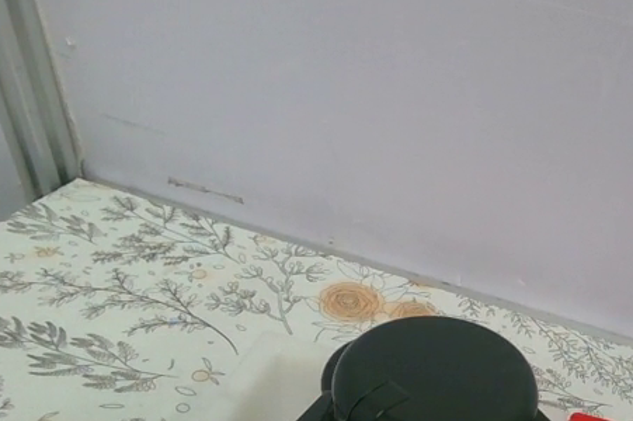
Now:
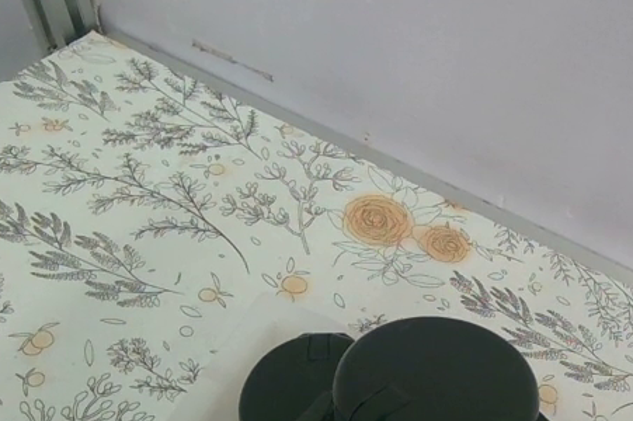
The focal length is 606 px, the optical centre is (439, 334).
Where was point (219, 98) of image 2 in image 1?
[196, 219]
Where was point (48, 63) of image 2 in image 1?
[38, 205]
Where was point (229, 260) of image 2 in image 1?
[218, 345]
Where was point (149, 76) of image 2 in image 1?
[131, 208]
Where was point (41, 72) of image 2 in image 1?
[32, 212]
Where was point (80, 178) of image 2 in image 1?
[73, 292]
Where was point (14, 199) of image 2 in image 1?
[11, 314]
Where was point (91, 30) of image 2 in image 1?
[76, 178]
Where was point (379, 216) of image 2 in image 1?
[352, 299]
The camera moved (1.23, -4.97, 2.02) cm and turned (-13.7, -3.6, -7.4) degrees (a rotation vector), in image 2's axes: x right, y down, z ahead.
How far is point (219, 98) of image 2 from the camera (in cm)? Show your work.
Same point in image 1: (196, 219)
Lens distortion: small
Without the rotation = (196, 219) rotated by (13.7, 3.6, 7.4) degrees = (248, 33)
Parallax in y = 33 − 98 = -65 px
Pixels from centre = 33 − 334 = -301 px
Depth = (focal length × move down − pixels from centre × move ahead) / parallax = (606 × (-4.97) − (-301) × 2.02) / (-65) = (-3011.82 − (-608.02)) / (-65) = -2403.8 / (-65) = 37.0 cm
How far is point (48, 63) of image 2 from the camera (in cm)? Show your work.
Same point in image 1: (38, 205)
Lens distortion: too large to triangulate
Depth by eye ≈ 36.9 cm
